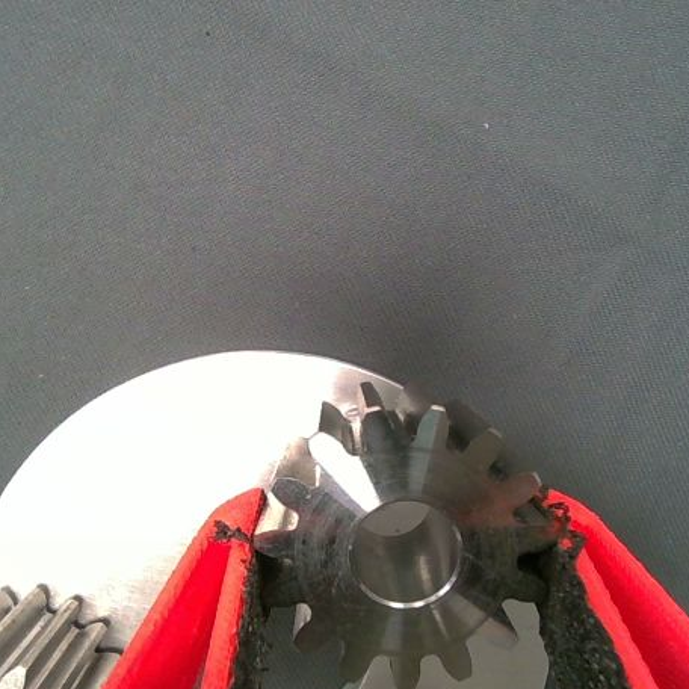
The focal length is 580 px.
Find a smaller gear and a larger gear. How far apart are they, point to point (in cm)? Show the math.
Smaller gear: pixel (9, 661), depth: about 11.0 cm
Larger gear: pixel (408, 540), depth: about 8.0 cm
Difference across the image: about 8.0 cm
Depth difference = 11.0 - 8.0 = 3.0 cm
Total distance = sqrt(difference across the image^2 + depth difference^2) = sqrt(8.0^2 + 3.0^2) = 8.5 cm
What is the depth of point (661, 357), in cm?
14.0
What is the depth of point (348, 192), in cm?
13.1
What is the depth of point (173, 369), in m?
0.127
